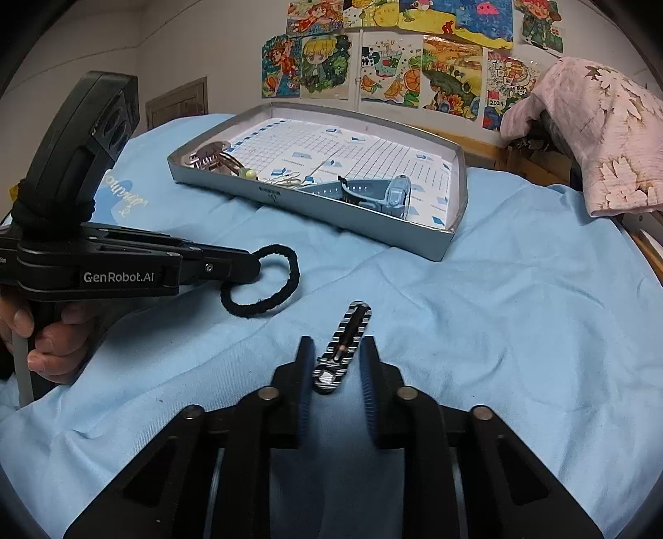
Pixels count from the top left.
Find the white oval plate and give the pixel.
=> I don't see the white oval plate anywhere in the frame.
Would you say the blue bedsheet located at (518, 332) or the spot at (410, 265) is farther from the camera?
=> Looking at the blue bedsheet located at (518, 332) and the spot at (410, 265), the one further back is the spot at (410, 265).
